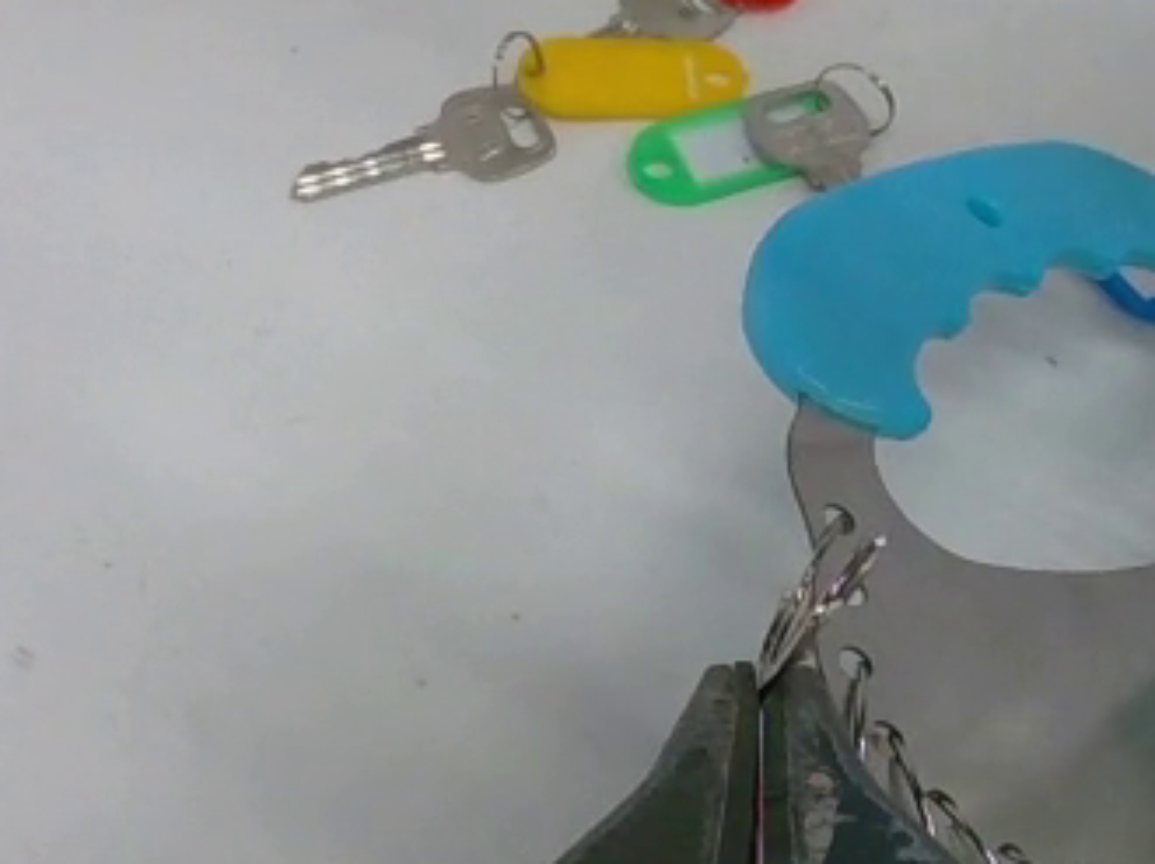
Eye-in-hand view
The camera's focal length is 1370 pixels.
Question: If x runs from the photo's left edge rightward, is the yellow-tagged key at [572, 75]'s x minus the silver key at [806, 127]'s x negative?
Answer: yes

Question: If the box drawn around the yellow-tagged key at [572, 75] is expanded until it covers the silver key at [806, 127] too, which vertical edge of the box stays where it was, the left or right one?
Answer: left

